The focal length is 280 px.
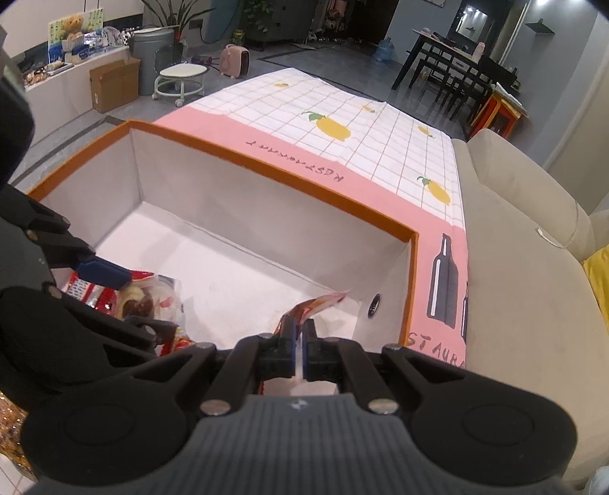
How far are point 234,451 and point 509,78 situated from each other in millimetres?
3257

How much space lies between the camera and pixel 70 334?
2.88 inches

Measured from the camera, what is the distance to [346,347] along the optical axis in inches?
3.64

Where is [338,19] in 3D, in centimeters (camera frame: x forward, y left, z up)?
(379.5, -61.0, 397.8)

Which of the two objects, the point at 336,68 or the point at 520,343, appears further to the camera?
the point at 336,68

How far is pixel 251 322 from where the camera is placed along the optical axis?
256mm

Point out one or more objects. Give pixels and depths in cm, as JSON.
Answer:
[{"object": "pink heater", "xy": [236, 60], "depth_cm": 159.9}, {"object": "cardboard box", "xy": [113, 84], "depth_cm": 108.0}, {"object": "beige sofa", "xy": [534, 266], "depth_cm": 45.5}, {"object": "white stool", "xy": [182, 75], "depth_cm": 117.9}, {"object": "box floor", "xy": [236, 281], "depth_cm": 27.8}]

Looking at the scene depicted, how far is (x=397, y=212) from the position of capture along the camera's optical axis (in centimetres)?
42.4

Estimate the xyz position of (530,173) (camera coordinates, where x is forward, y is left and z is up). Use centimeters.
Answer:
(67.4, -71.3, 24.1)

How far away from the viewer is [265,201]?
247 millimetres

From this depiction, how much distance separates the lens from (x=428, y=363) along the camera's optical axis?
0.075 metres

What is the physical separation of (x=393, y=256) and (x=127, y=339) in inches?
7.99

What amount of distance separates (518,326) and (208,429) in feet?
1.565

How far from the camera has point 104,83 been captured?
1.030m

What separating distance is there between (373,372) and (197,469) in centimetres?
5.2

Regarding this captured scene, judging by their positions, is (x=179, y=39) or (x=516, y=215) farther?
(x=179, y=39)

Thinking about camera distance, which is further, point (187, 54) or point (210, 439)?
point (187, 54)

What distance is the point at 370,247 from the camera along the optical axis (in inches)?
9.44
